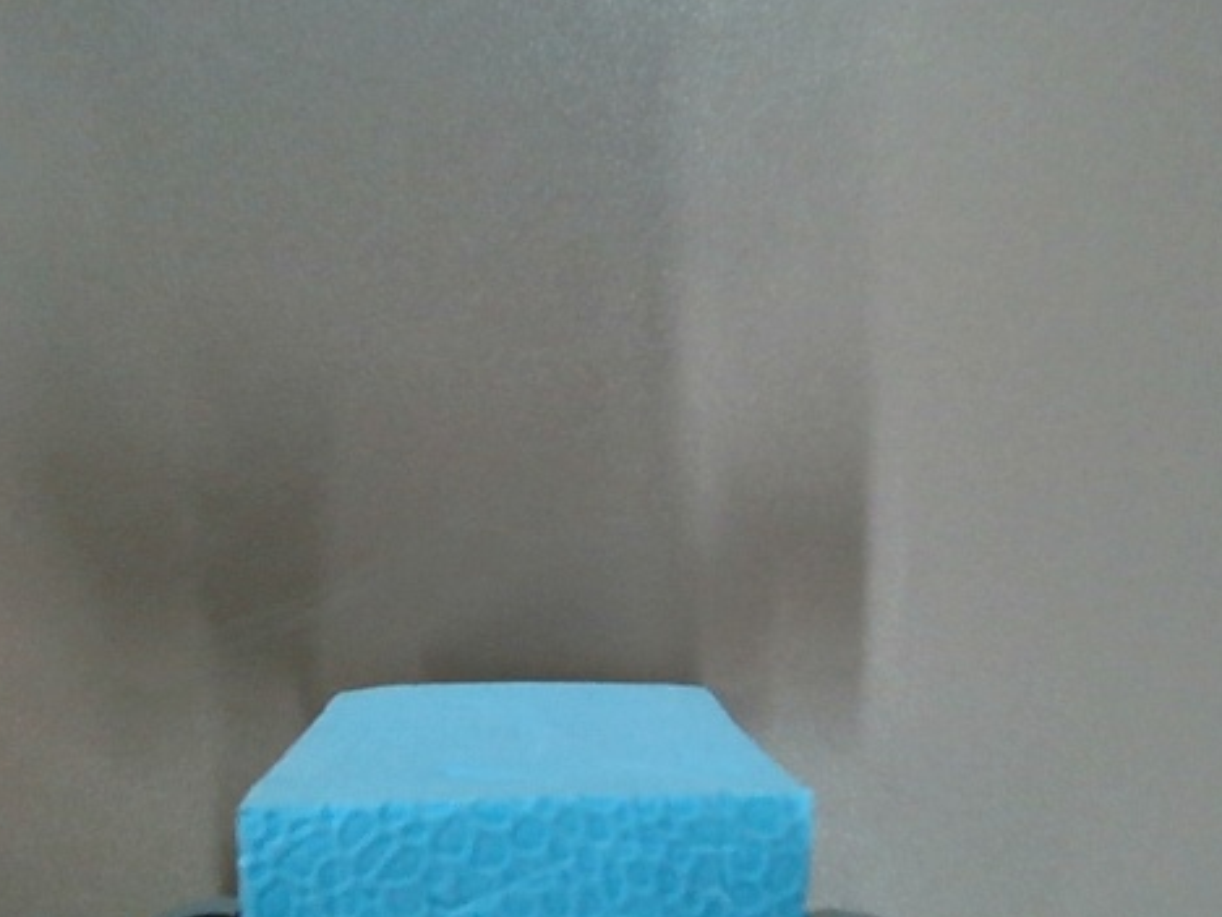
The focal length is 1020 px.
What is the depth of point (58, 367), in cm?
16.1
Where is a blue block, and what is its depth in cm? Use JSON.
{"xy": [523, 897], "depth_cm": 10.3}
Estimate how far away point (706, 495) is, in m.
0.167
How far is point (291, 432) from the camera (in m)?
0.164
